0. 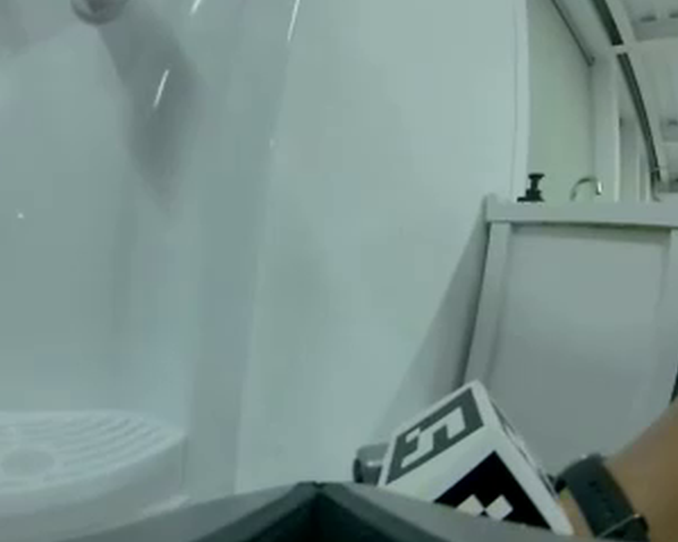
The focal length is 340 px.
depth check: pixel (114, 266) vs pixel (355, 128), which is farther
Pixel (355, 128).
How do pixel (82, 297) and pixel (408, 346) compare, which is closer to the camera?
Pixel (82, 297).
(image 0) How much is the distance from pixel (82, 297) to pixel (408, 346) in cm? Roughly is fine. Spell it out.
Sixty-four centimetres.
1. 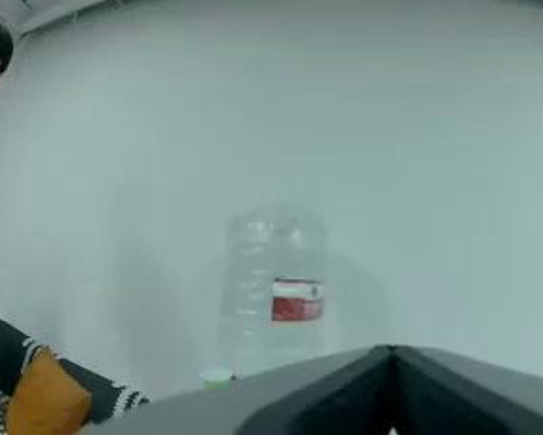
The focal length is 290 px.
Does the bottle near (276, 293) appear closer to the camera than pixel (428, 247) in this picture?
Yes.
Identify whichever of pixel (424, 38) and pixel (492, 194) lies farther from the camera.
Pixel (424, 38).
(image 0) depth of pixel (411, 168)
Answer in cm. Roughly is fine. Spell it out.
Sixty-seven centimetres.
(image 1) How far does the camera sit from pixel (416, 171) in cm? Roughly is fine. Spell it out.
Ninety centimetres.
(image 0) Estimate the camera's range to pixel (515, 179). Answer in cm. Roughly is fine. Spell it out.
Ninety-six centimetres.
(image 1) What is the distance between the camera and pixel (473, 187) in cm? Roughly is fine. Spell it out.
Eighty-one centimetres.
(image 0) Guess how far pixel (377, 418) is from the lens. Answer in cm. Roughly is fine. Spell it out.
Sixty-six centimetres.
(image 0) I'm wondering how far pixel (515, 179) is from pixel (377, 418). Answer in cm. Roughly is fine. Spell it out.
Seventy-nine centimetres.
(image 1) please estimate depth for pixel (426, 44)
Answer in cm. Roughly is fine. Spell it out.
One hundred one centimetres.
